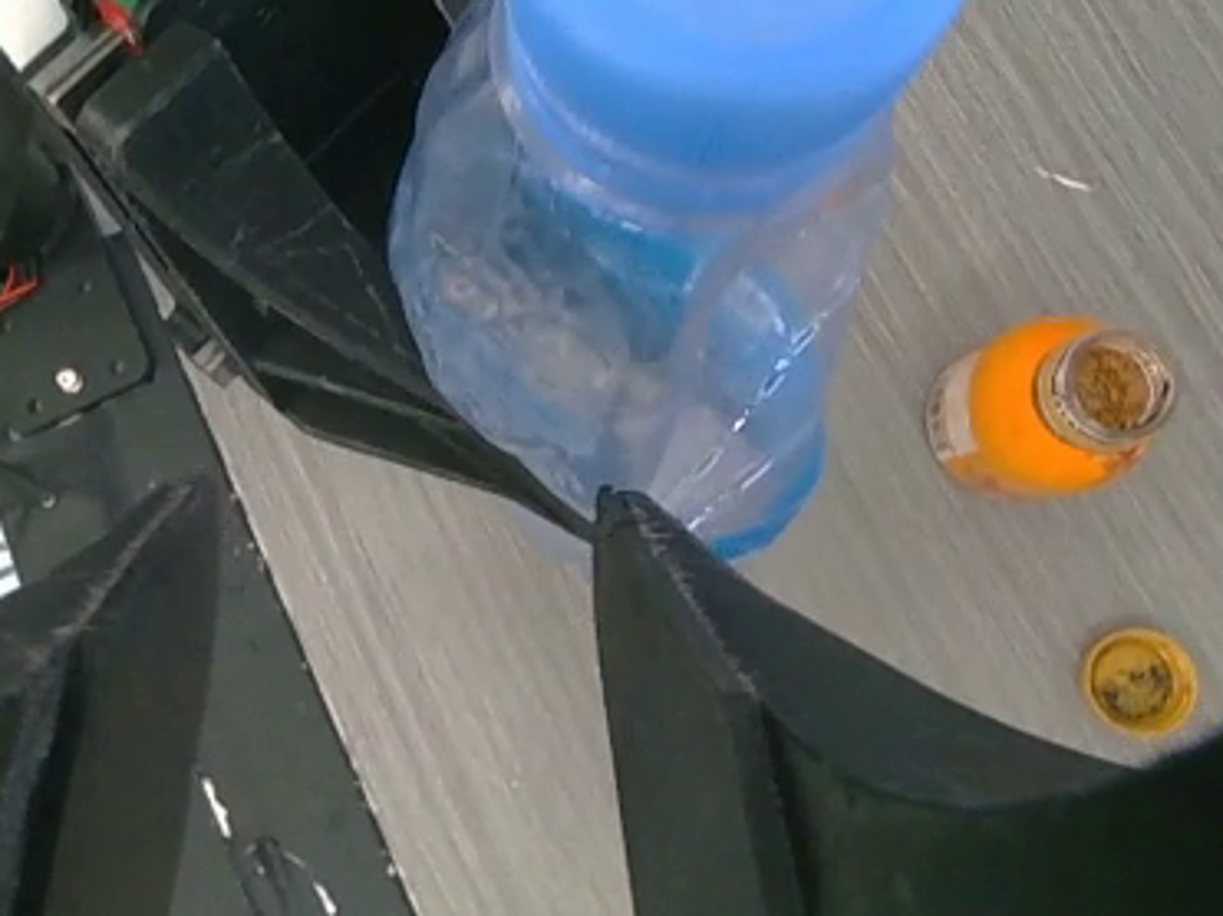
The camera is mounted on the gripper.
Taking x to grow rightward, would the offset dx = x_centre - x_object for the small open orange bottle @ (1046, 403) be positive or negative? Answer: negative
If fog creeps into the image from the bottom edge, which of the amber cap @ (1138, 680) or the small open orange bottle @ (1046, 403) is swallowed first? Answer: the amber cap
